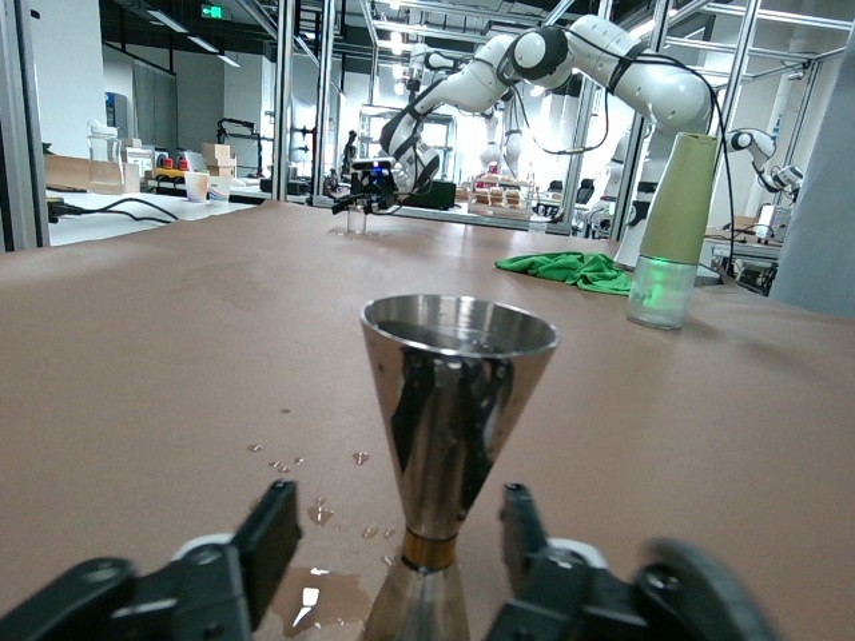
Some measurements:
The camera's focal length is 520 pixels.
- You're trying to reach the little silvery metal jigger cup at (458, 361). Move left or right?
- right
- As the gripper's camera sees it, which way, up or down, to aim at the little silvery metal jigger cup at (458, 361)?
- up
